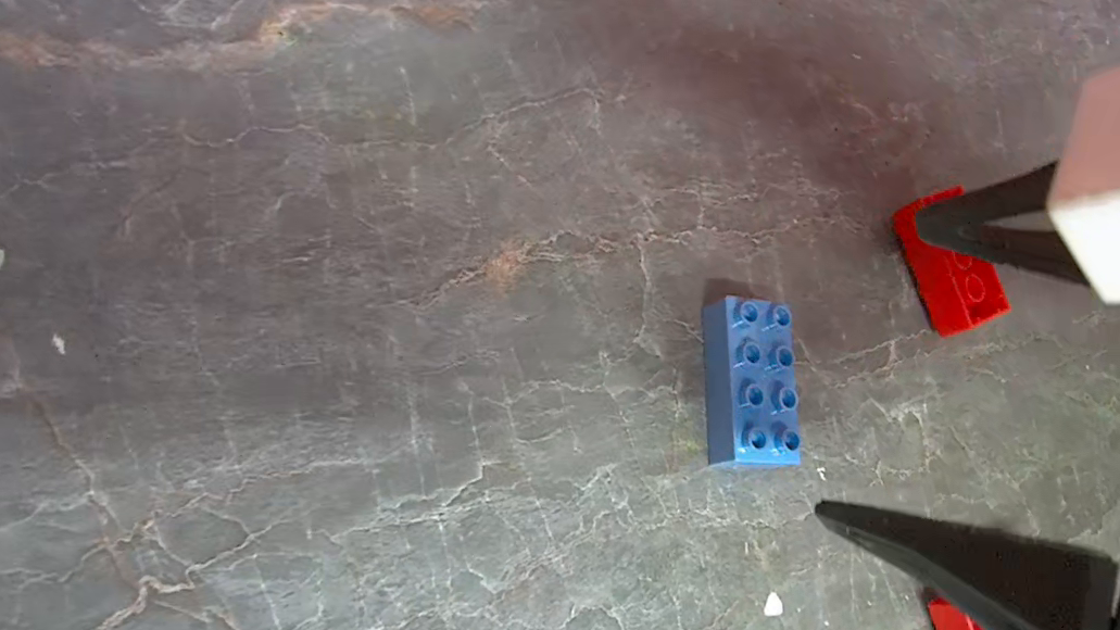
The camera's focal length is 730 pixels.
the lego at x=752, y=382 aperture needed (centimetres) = 3.7
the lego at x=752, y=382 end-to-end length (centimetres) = 6.4
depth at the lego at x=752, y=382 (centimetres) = 29.1
